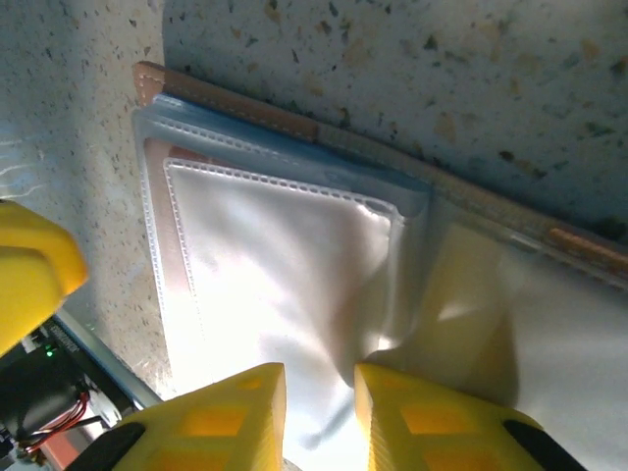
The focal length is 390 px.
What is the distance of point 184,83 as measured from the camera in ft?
0.31

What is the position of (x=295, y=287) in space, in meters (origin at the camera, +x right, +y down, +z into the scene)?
(-0.004, 0.011, 0.086)

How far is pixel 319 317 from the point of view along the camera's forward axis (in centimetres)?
8.6

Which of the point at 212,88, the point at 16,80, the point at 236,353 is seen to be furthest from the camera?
the point at 16,80

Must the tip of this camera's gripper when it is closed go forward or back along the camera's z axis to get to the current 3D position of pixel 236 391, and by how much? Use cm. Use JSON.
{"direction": "back", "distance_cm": 1.8}

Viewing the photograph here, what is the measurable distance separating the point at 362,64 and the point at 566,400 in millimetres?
66

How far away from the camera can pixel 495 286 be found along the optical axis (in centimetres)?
6.2

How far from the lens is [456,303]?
6.7 cm

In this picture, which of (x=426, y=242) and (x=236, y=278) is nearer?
(x=426, y=242)

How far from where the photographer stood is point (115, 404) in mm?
301

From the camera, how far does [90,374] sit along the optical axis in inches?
12.48

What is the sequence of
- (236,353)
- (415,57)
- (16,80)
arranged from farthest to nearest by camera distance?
(16,80)
(236,353)
(415,57)

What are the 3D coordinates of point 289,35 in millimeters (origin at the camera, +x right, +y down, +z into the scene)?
(-5, -39, 73)

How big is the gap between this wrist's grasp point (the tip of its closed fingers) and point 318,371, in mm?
4

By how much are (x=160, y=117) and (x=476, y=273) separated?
73 mm

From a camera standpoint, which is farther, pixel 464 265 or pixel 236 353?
pixel 236 353

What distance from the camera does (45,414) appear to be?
0.32 meters

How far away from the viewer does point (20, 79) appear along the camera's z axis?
0.553 ft

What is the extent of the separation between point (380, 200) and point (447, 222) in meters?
0.01

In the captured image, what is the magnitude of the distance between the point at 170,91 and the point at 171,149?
0.02 metres

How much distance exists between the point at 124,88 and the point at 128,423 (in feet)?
0.32

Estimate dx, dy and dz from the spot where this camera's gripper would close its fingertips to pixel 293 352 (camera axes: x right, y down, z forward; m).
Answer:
(-0.007, -0.005, 0.006)

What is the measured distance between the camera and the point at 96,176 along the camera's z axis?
0.519 ft

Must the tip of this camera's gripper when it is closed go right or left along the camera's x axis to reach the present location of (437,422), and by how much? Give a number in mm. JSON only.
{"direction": "right", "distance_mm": 21}

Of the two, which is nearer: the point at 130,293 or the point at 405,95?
the point at 405,95

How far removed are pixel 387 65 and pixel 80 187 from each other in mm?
164

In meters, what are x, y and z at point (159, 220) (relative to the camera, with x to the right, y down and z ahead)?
(-0.042, -0.005, 0.104)
